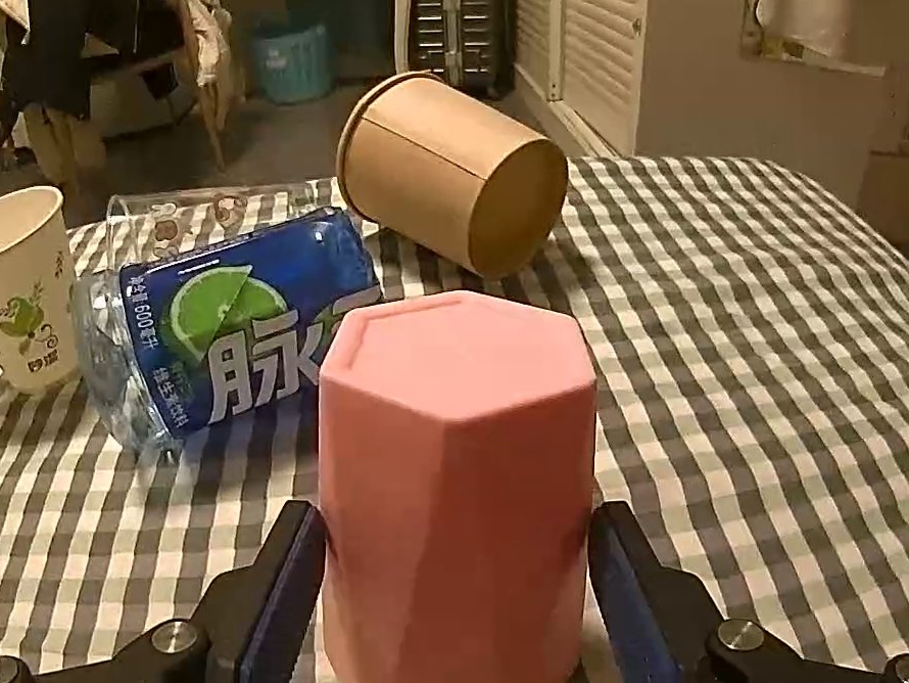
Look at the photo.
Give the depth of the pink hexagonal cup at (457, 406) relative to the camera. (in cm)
9.9 centimeters.
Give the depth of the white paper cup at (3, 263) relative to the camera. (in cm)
20.4 centimeters.
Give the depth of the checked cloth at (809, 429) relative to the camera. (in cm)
21.3 centimeters.
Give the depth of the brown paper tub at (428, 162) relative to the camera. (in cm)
26.8 centimeters.
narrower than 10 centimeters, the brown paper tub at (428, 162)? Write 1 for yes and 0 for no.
1
